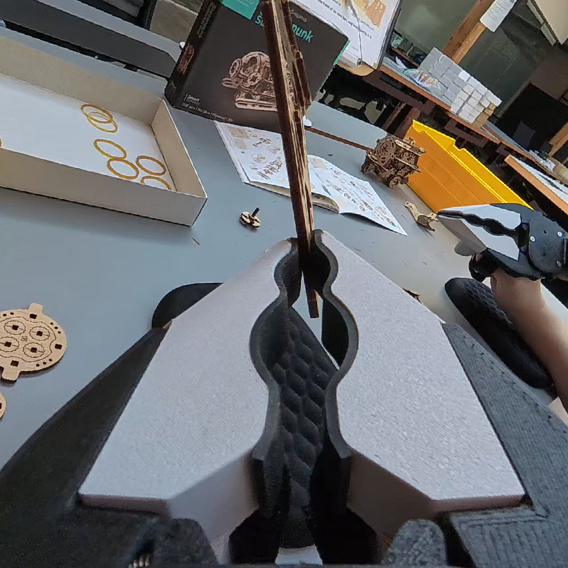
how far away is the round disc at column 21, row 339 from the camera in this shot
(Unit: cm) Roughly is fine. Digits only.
25
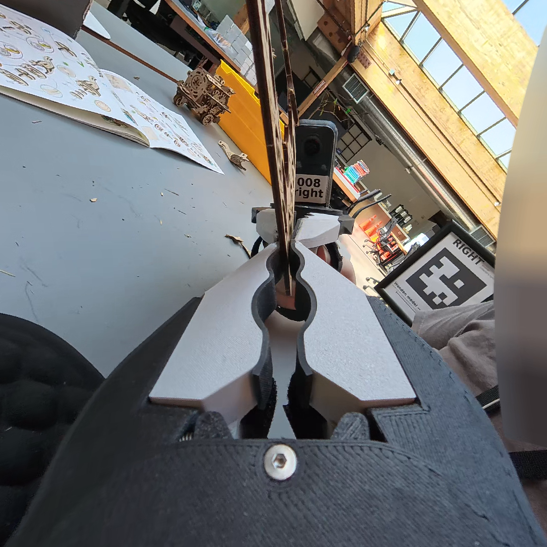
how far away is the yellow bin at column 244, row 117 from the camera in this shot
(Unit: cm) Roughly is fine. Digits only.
63
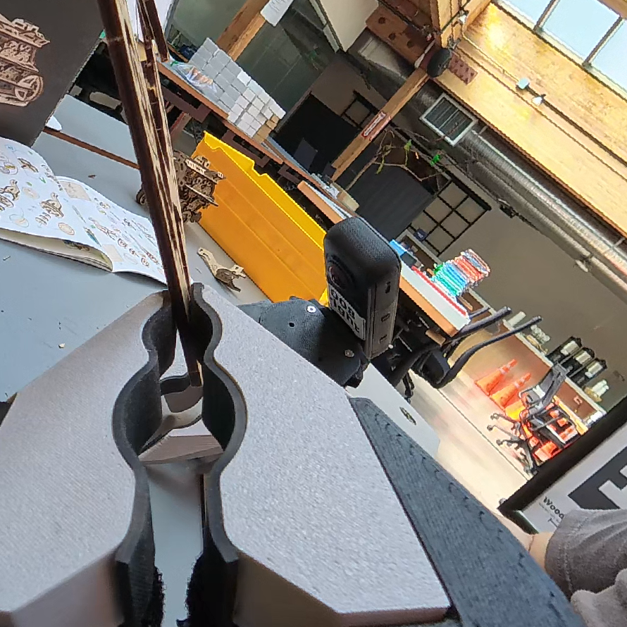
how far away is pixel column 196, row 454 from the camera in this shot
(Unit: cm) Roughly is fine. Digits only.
31
